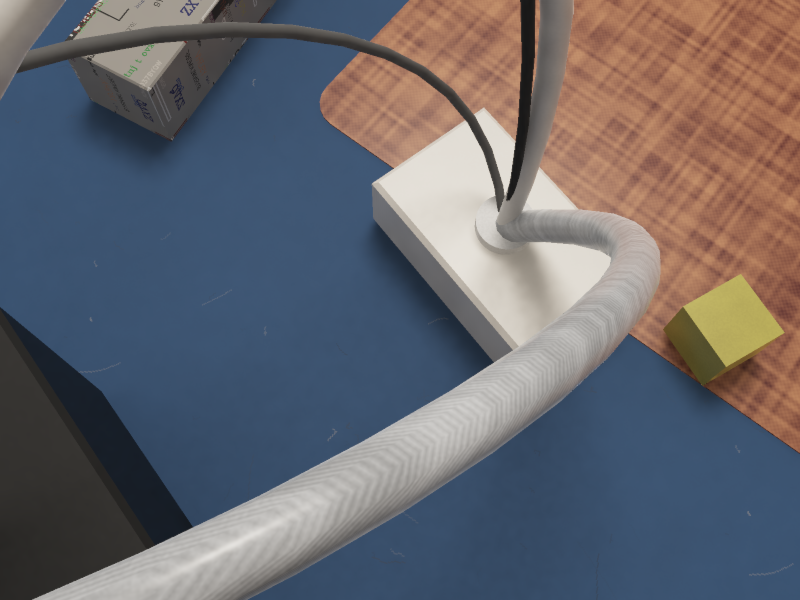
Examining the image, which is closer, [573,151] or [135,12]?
[135,12]

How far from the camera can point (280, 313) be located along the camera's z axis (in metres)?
0.37

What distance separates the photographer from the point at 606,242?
0.24 m

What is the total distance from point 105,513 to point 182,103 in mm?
205

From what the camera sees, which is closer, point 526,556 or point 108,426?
point 108,426

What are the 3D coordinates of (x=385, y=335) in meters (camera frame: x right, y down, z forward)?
(-0.006, 0.014, 0.363)

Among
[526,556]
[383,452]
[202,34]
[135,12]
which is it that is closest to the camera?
[383,452]

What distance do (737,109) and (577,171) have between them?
0.08m

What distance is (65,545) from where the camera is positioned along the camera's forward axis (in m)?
0.23

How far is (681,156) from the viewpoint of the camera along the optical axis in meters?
0.39

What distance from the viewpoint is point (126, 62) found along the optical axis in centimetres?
36.0

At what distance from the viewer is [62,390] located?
0.867 ft

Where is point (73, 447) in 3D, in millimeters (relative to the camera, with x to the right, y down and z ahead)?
(-88, 40, 242)

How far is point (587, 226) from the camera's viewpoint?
269mm

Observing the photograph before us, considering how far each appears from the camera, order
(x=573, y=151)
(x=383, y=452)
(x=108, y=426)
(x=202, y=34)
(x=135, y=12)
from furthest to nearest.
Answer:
(x=573, y=151) > (x=135, y=12) > (x=108, y=426) > (x=202, y=34) > (x=383, y=452)

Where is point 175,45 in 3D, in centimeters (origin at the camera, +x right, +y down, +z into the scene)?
(-9.1, -10.3, 36.3)

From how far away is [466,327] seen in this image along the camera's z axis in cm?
35.9

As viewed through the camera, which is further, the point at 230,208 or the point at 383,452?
the point at 230,208

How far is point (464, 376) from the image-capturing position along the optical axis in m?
0.36

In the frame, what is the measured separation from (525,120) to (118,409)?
0.20 m

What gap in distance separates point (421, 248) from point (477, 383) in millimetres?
205

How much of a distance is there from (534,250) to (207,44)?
6.51 inches

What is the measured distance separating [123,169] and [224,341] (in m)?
0.09
